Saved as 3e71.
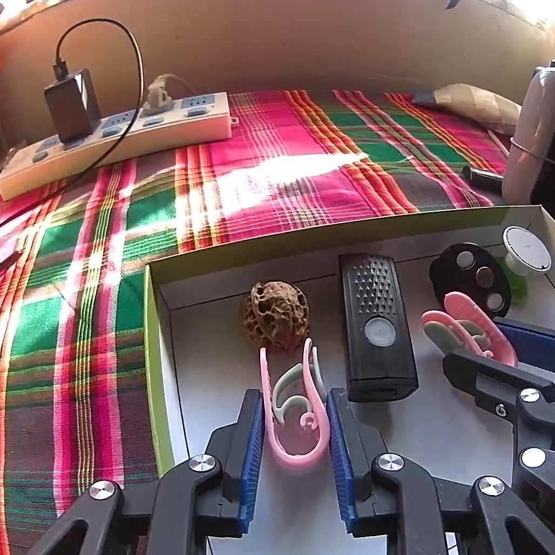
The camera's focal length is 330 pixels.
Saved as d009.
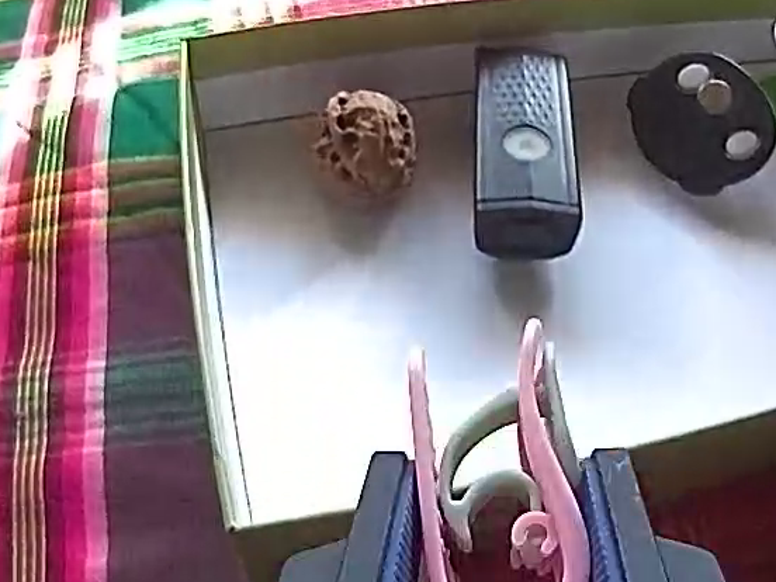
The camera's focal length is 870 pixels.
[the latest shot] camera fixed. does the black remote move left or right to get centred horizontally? left
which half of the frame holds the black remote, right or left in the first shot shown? right
